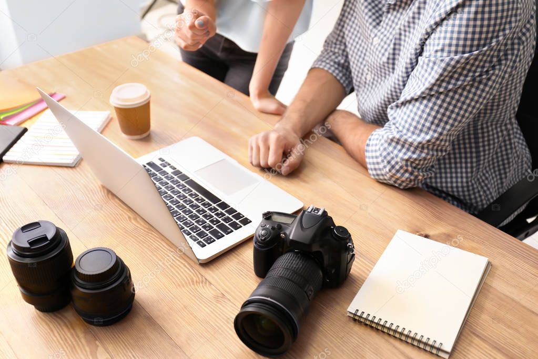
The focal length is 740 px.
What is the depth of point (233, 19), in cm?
160.7
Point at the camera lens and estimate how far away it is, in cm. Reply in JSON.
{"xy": [41, 265], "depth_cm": 90.2}
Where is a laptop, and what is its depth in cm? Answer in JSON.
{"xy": [182, 187], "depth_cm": 116.3}
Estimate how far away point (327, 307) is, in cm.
98.2
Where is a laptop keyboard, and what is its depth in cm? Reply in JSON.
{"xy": [193, 205], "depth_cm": 112.2}
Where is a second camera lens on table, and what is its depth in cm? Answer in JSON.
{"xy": [101, 287], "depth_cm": 91.3}
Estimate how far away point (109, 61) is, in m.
1.55
